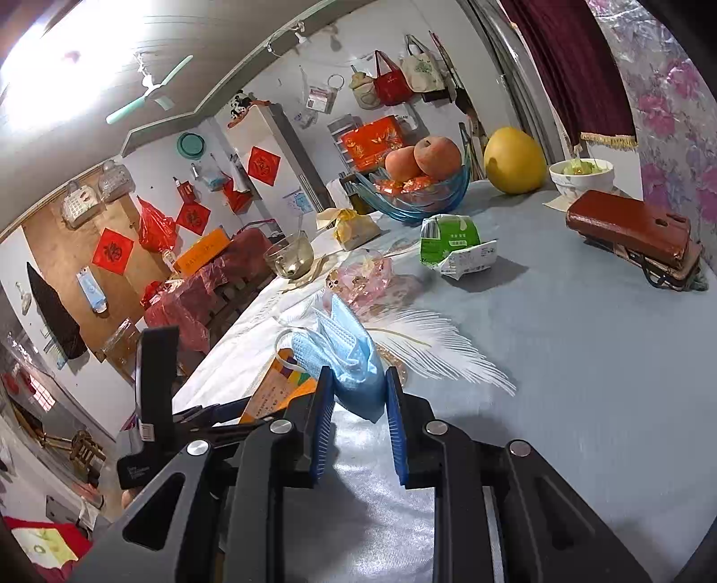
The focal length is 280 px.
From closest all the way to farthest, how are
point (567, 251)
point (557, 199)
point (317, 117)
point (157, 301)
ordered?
point (567, 251), point (557, 199), point (157, 301), point (317, 117)

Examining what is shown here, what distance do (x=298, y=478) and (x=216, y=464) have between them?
0.082ft

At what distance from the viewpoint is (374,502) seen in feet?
0.481

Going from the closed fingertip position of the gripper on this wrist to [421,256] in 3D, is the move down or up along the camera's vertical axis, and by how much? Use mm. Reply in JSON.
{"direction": "up", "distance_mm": 97}

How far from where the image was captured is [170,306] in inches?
53.96

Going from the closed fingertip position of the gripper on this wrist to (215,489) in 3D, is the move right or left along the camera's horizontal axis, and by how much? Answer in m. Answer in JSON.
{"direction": "left", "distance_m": 0.042}

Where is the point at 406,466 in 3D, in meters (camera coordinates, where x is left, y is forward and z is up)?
(-0.012, 0.065, -0.044)

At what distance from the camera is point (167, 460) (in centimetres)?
12.2

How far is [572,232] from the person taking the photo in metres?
0.265

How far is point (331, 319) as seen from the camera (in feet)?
0.509

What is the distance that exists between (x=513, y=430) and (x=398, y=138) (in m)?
2.115

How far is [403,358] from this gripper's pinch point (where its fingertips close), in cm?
12.5

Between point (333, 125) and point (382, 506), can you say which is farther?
point (333, 125)

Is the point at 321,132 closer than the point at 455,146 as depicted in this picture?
No

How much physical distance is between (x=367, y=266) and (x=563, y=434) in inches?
11.05

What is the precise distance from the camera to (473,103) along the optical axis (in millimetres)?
1567

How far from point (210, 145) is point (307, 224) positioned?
1.627 m

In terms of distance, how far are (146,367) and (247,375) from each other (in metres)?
0.227

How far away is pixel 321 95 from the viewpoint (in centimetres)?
197.7

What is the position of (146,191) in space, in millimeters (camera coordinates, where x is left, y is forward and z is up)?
(2029, 1853, 1081)

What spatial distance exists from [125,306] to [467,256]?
2.471 meters

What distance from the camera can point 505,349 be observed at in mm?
199

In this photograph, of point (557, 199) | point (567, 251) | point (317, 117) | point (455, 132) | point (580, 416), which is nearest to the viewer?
point (580, 416)

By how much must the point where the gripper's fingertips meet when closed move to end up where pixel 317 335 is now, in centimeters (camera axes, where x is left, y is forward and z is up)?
(2.5, 2.2, 2.0)

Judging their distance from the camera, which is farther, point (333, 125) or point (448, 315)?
point (333, 125)

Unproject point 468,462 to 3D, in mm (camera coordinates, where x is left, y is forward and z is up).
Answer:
(-28, 60, -41)

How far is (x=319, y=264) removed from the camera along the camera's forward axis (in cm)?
56.7
